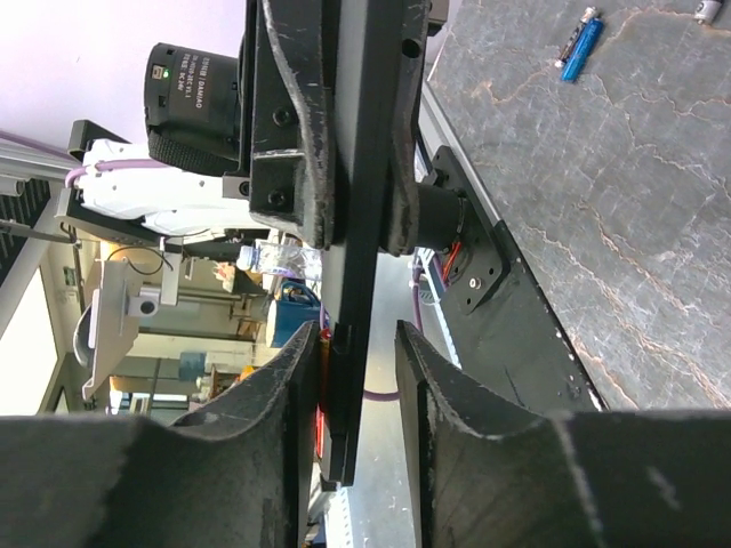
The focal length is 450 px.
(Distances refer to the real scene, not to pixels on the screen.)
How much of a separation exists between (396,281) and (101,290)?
0.414 meters

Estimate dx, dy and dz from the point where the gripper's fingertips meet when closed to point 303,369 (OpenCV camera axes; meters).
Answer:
(-0.011, 0.003, -0.047)

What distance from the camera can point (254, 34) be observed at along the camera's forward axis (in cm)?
17.5

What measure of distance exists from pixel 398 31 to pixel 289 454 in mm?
89

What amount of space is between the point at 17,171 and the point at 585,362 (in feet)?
2.570

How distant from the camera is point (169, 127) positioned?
0.237 meters

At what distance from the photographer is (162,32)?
561 millimetres

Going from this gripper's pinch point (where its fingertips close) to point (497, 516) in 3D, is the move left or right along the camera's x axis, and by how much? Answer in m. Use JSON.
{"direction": "right", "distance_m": 0.018}

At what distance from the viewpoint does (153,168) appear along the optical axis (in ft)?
1.202

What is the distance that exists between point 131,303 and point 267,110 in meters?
0.752

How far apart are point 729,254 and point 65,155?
0.791 m

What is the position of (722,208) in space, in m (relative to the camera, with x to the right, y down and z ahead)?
(0.183, -0.034, 0.225)

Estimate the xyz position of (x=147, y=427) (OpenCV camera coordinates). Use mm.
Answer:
(-17, 12, 35)

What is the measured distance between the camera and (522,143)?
0.383 m

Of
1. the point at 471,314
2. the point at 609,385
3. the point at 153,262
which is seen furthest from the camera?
the point at 153,262

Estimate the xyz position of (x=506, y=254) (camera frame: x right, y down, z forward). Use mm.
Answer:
(123, -18, 383)

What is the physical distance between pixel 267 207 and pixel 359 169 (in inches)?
2.99

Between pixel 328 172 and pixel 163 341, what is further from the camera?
pixel 163 341

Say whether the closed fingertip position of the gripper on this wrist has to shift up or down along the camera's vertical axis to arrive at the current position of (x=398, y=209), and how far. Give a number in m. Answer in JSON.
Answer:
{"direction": "up", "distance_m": 0.034}

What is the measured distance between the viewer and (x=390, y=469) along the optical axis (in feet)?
1.742

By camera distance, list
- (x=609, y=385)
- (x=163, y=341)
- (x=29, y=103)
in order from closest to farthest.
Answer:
(x=609, y=385) → (x=29, y=103) → (x=163, y=341)

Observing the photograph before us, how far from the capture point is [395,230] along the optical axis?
0.348 ft

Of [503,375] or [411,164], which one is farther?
[503,375]

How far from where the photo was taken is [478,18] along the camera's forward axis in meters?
0.480

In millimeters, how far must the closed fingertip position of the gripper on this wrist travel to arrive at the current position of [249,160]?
85

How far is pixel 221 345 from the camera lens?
210.07 inches
